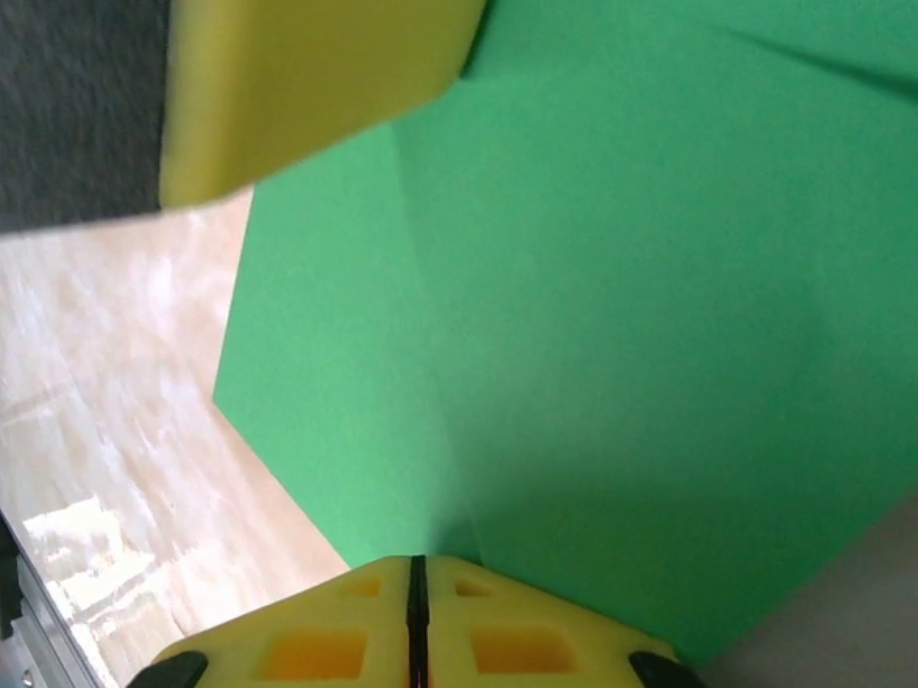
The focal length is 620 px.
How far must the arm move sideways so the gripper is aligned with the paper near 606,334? 2.0 cm right
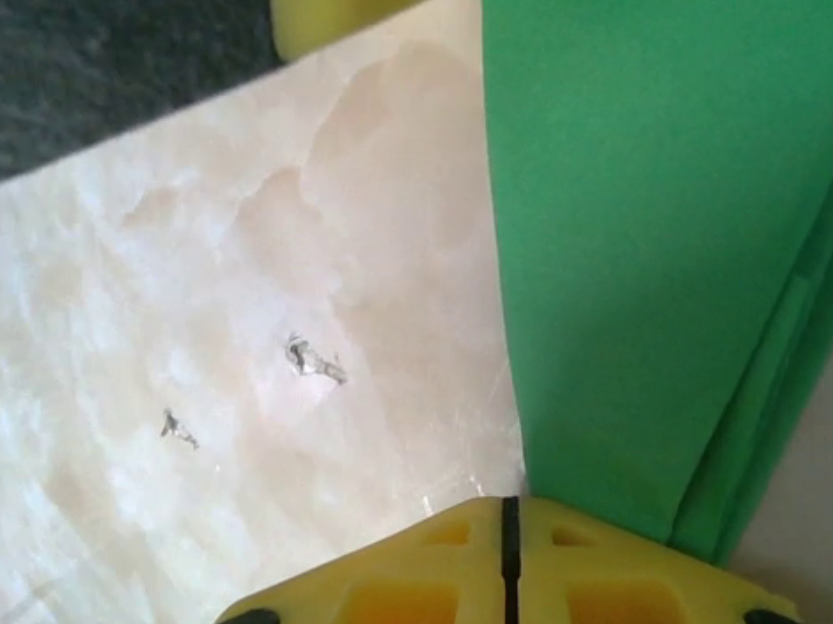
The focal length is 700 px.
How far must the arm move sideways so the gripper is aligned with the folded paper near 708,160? 1.8 cm right
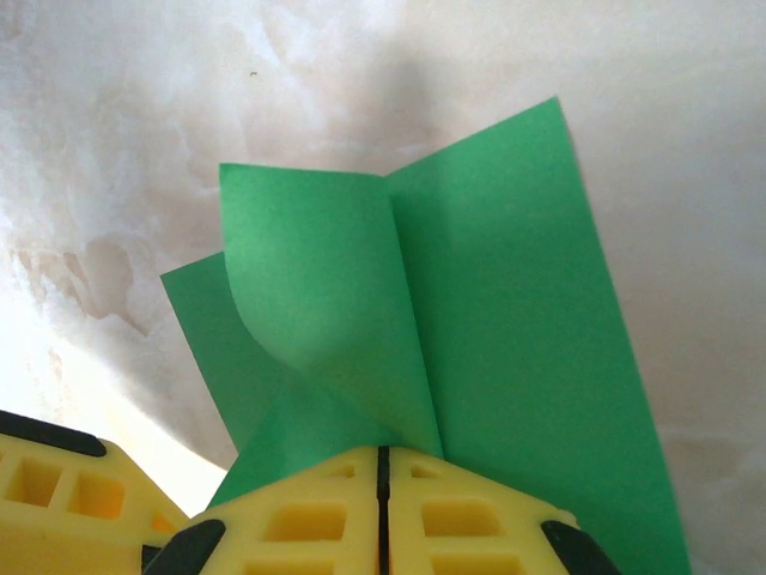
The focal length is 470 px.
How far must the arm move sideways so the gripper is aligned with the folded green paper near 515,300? 2.0 cm right
